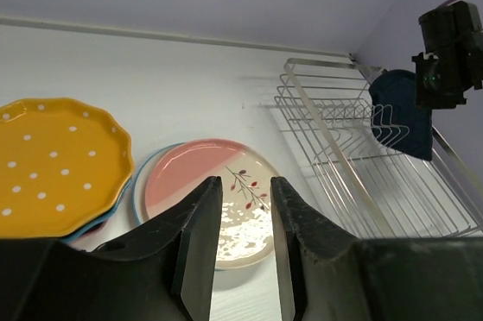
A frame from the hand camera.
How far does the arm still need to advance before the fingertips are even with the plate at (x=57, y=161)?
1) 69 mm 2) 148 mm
2
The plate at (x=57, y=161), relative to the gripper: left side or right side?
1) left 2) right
1
